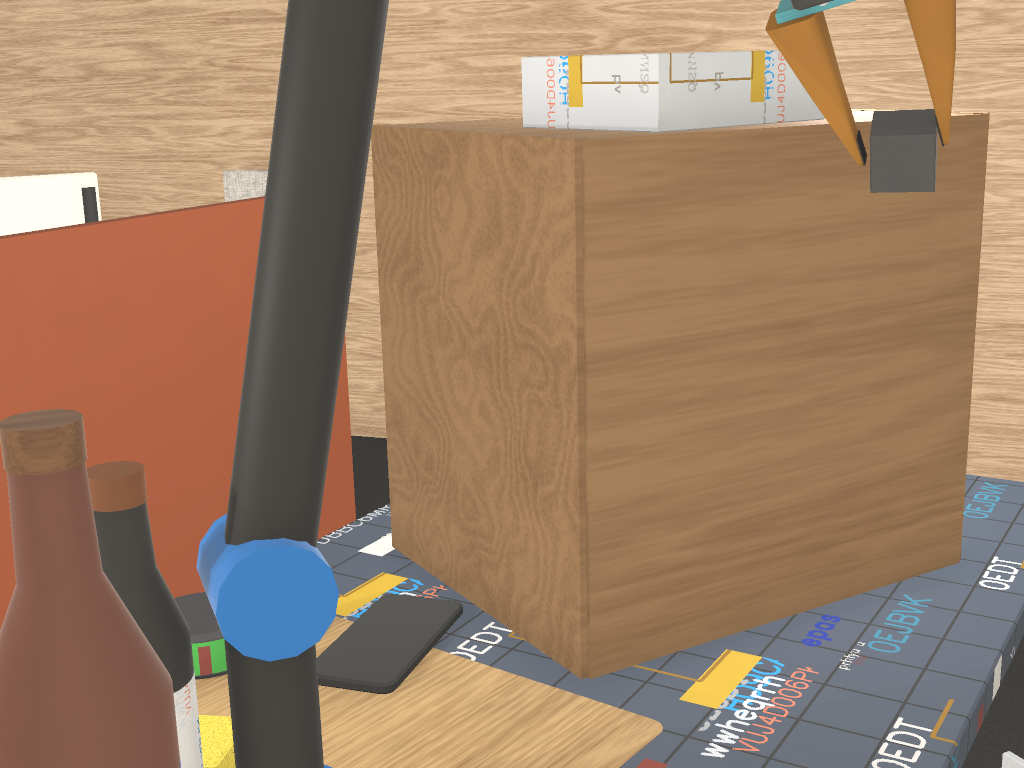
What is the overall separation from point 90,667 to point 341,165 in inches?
10.43

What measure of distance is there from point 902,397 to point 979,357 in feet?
7.385

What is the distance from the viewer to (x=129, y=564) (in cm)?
64.5

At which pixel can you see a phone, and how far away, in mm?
[386,643], 951 mm

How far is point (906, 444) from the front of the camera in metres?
1.030

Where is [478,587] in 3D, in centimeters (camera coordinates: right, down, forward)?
(-2.7, 16.4, 102.6)

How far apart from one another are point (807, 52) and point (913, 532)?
48.0 cm

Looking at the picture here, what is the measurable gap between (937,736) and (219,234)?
100.3cm

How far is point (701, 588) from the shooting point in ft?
3.099

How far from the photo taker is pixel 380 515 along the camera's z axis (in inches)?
49.05

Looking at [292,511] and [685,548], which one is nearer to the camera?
[292,511]

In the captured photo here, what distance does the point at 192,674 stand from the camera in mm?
676

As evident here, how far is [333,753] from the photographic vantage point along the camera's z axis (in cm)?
81.7

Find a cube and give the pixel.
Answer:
(903, 151)

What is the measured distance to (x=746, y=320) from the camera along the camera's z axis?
91.5 cm

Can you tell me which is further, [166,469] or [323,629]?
[166,469]

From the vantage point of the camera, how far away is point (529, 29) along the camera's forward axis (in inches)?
129.06

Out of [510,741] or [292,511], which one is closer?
[292,511]

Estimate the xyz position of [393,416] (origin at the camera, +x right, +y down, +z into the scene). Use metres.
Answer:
(-0.104, 0.029, 1.119)
